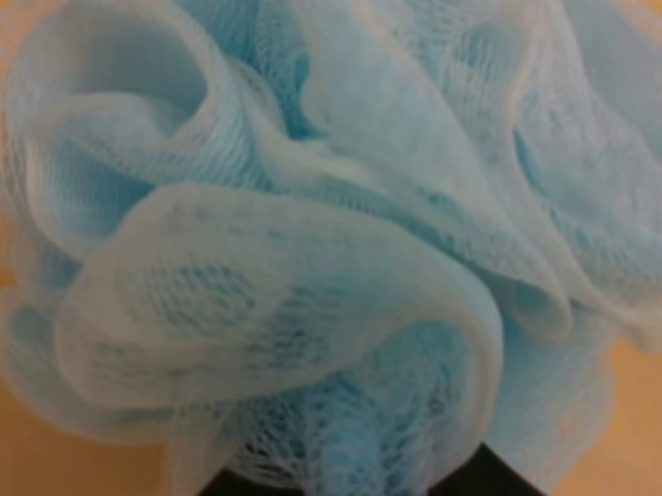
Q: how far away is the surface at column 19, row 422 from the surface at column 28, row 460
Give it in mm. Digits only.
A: 12
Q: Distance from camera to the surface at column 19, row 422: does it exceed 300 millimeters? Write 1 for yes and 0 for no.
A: 0
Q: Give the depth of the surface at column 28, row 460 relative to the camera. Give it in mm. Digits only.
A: 192
